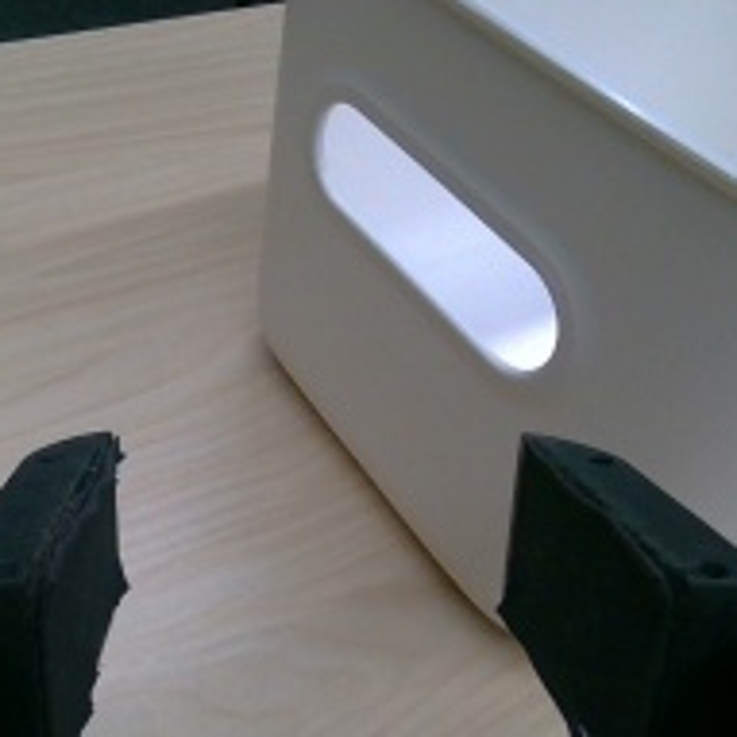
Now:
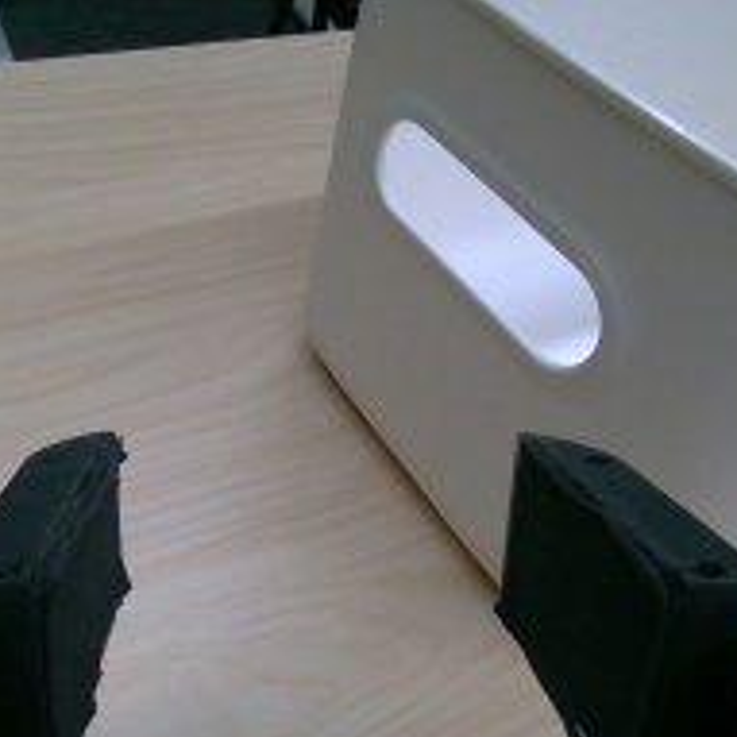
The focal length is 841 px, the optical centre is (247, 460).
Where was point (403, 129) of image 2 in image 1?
[339, 112]
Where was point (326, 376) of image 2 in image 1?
[284, 375]
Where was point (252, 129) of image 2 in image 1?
[205, 111]
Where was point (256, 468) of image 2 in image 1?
[210, 481]
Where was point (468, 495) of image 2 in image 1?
[434, 501]
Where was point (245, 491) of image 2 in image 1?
[198, 507]
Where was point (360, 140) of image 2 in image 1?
[297, 126]
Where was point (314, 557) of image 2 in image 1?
[273, 575]
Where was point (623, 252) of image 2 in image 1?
[577, 246]
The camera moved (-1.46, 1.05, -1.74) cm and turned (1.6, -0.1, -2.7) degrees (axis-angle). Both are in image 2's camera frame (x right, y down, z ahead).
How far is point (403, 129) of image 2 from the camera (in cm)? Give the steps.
Match in image 1: (339, 112)
Lens distortion: small
With the camera's turn undone = (339, 112) rotated by (-1.6, 0.1, 2.7) degrees = (355, 144)
Shift in x = 355 - 403 = -48 px
Pixels from centre = 355 - 247 = 108 px
Depth = (focal length * move right - pixels from centre * move ahead) / shift = (841 * (-1.46) - 108 * (-1.74)) / (-48) = (-1227.86 - (-187.92)) / (-48) = -1039.94 / (-48) = 21.7 cm
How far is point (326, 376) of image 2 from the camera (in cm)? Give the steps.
Match in image 1: (284, 375)
Lens distortion: small
With the camera's turn undone = (284, 375) rotated by (-1.6, 0.1, 2.7) degrees = (289, 401)
Shift in x = 289 - 326 = -37 px
Pixels from centre = 289 - 247 = 42 px
Depth = (focal length * move right - pixels from centre * move ahead) / shift = (841 * (-1.46) - 42 * (-1.74)) / (-37) = (-1227.86 - (-73.08)) / (-37) = -1154.78 / (-37) = 31.2 cm
